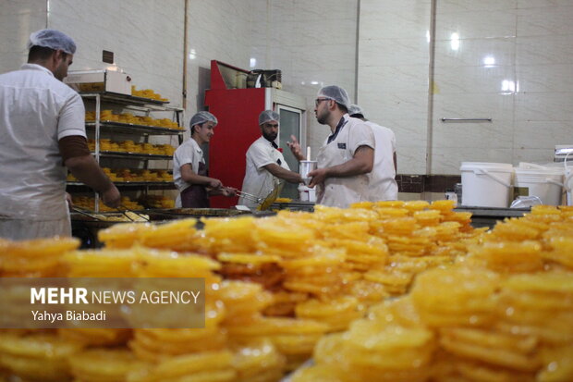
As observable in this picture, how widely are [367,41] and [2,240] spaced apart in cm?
680

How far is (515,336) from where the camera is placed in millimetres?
810

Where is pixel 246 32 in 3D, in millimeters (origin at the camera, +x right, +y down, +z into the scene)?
(-624, -2452, 7945)

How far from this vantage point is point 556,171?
12.8ft

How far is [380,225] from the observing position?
1.77 meters

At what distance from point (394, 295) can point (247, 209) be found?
232cm

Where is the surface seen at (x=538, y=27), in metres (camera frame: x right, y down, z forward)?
(3.35, -2.17, 6.80)

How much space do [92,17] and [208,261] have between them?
15.6ft

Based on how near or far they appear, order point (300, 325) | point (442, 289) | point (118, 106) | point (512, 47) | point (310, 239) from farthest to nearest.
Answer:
1. point (512, 47)
2. point (118, 106)
3. point (310, 239)
4. point (300, 325)
5. point (442, 289)

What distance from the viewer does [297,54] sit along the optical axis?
7.85 m

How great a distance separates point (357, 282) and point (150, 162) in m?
4.98

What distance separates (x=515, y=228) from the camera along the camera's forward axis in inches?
61.7

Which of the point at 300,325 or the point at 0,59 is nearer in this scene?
the point at 300,325

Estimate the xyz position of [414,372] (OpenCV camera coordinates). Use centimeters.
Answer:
(20, 29, 82)

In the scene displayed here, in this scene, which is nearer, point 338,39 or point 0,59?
point 0,59

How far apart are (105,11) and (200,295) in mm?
4959

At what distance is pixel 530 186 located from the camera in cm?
388

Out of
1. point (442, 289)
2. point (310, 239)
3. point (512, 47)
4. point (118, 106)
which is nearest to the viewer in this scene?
point (442, 289)

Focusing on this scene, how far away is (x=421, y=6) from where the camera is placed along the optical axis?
275 inches

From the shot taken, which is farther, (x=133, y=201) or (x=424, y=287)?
(x=133, y=201)

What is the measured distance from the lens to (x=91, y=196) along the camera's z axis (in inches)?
190

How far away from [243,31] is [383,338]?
7575 mm

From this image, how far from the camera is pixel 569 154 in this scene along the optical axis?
435 cm
